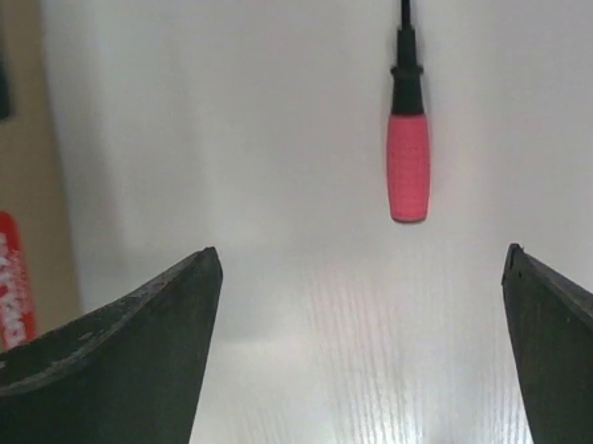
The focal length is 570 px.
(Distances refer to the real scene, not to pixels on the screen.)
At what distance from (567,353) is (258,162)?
0.23 meters

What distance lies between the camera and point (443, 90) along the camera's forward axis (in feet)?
0.91

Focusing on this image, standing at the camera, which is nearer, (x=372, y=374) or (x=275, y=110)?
(x=275, y=110)

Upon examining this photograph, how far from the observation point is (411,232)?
0.31m

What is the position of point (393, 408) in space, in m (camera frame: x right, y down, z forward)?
(0.062, 0.117, 0.360)

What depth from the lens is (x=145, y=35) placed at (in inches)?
11.79

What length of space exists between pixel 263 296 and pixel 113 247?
0.305 feet

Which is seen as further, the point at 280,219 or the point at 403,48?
the point at 280,219

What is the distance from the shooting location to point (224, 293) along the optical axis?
351 mm

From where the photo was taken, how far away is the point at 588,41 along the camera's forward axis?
0.25 m

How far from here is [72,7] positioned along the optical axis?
0.30 m

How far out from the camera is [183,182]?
1.076 feet

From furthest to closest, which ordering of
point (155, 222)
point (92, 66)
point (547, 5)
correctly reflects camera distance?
point (155, 222)
point (92, 66)
point (547, 5)

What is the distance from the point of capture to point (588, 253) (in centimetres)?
29.3

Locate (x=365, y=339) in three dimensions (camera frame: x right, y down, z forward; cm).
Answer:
(4.2, 7.0, 34.4)

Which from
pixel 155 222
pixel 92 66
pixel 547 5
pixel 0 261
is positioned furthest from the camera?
pixel 155 222

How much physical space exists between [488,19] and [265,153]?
133mm

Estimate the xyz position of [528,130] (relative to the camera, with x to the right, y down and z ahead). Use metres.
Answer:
(0.117, -0.046, 0.275)

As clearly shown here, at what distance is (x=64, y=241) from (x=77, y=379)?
11.11 inches

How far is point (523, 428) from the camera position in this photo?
34.5cm

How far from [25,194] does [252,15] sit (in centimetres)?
14.5

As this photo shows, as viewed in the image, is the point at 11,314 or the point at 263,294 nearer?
the point at 11,314

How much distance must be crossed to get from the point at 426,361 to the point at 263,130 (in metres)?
0.17
